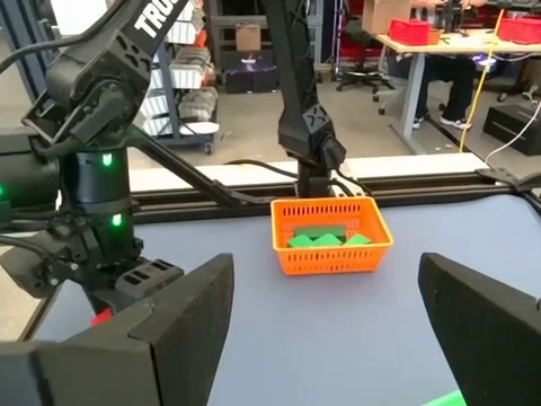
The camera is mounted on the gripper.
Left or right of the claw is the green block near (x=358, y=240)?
right
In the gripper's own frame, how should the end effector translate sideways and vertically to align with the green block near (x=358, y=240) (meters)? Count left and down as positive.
[-0.078, 0.160]
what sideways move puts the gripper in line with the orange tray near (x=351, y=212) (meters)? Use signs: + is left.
-0.077
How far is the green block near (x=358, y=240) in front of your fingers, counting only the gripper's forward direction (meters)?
0.342
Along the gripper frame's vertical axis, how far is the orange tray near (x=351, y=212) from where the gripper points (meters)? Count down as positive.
0.147
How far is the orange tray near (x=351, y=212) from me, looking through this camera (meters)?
0.544
